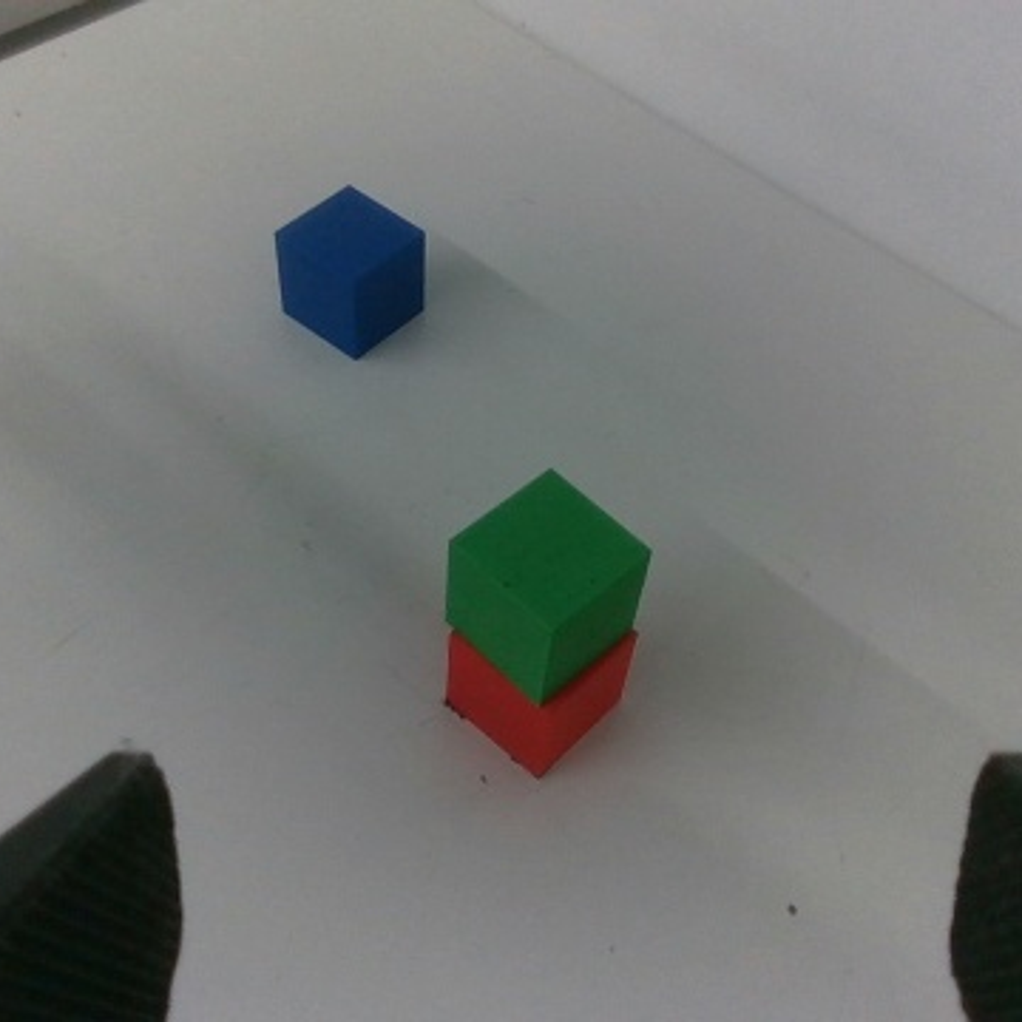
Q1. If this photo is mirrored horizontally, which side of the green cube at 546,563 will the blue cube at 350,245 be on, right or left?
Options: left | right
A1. right

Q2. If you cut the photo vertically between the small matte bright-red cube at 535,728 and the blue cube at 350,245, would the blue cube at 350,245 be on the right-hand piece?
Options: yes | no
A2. no

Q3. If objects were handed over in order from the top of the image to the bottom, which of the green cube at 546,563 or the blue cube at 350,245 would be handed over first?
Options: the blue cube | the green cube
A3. the blue cube

